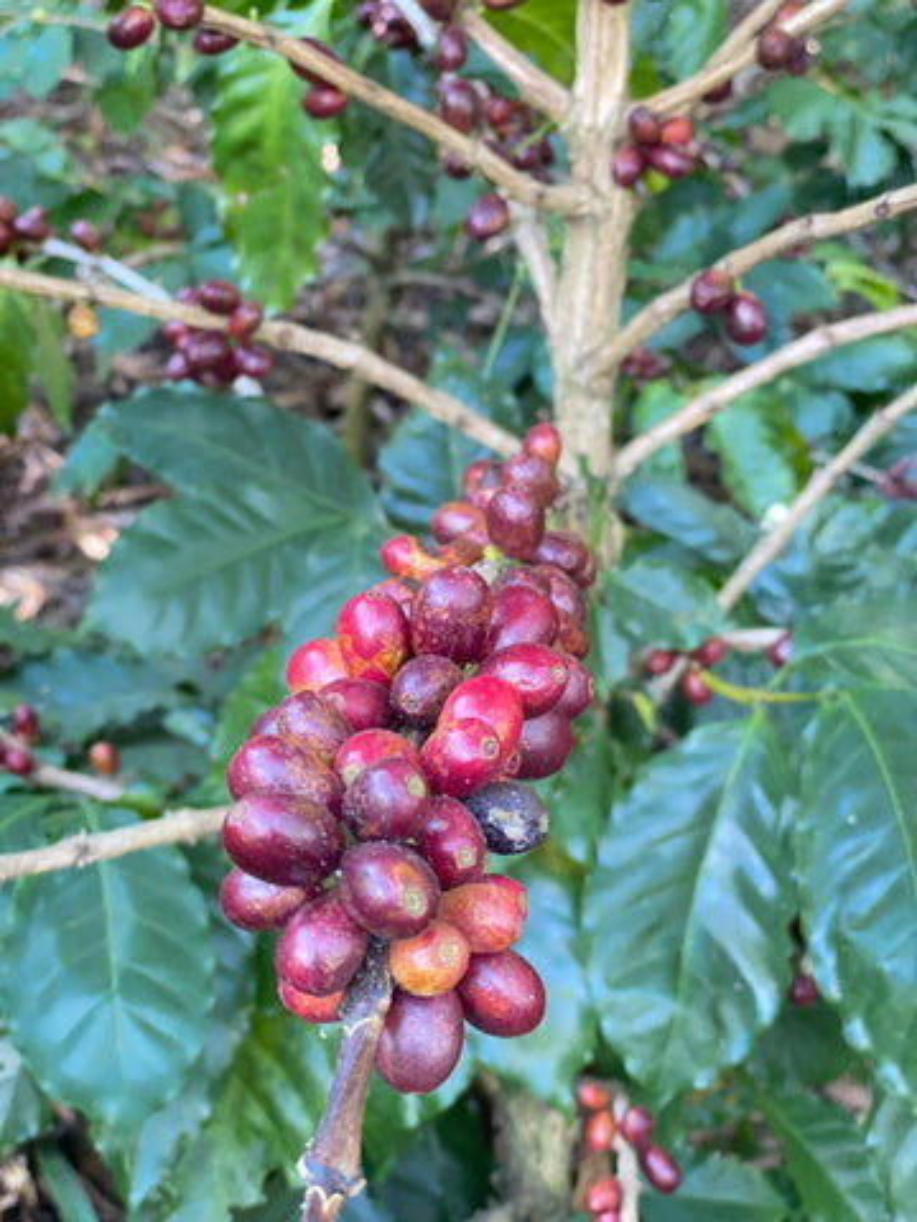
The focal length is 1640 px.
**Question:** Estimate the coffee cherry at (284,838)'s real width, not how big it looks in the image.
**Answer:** 12 millimetres.

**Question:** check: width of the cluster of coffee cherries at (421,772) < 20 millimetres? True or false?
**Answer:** False.

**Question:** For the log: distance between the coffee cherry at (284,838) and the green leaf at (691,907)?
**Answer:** 192 millimetres.

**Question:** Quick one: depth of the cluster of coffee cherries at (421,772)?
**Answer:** 229 millimetres.

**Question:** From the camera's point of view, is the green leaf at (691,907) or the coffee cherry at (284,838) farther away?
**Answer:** The green leaf.

